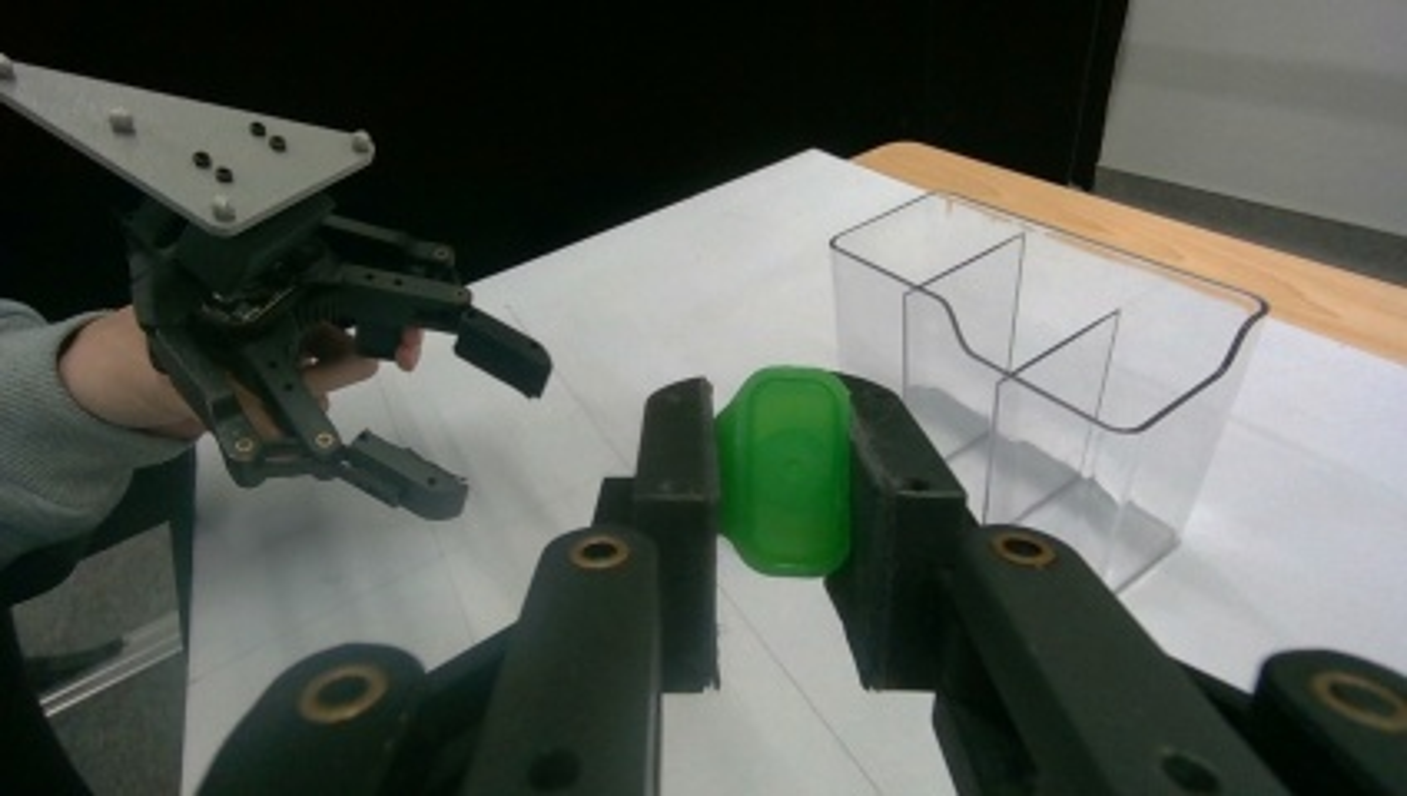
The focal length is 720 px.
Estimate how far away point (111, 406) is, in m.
0.28
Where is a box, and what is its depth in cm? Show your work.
Pixel: (1056, 349)
Edge pixels: (838, 312), (1211, 452)
Size in pixels = sqrt((1211 - 838)^2 + (452 - 312)^2) = 398 px
Real size: about 13.1 cm
Depth = focal length * real size / size in pixels = 720 * 13.1 / 398 = 23.7 cm
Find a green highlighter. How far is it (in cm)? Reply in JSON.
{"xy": [784, 422], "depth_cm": 8.8}
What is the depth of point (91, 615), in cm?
125.2
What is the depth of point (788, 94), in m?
1.19
